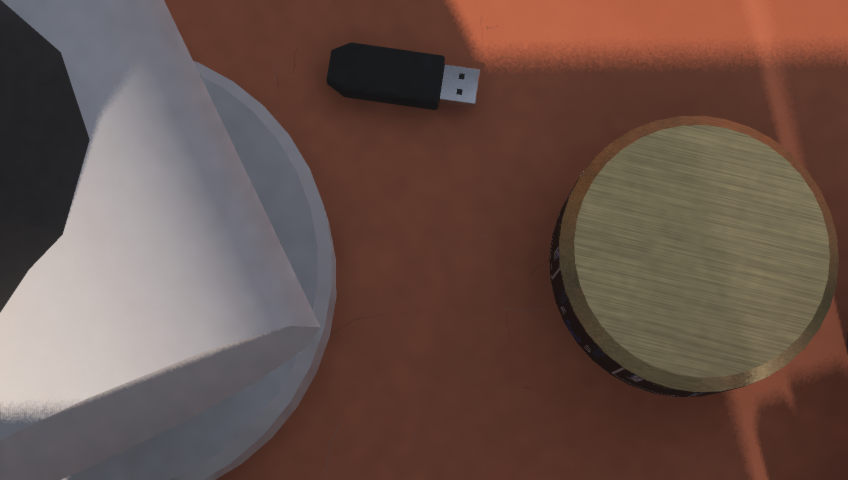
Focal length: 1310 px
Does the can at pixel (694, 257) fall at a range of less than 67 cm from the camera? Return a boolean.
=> true
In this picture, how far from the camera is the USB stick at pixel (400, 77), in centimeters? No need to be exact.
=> 43
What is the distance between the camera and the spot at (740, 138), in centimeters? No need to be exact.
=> 40
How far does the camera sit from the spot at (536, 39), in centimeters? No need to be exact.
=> 44
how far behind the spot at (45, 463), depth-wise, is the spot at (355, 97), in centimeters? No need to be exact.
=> 15
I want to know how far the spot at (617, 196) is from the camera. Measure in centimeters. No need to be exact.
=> 40
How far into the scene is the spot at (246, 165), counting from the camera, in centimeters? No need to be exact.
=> 40
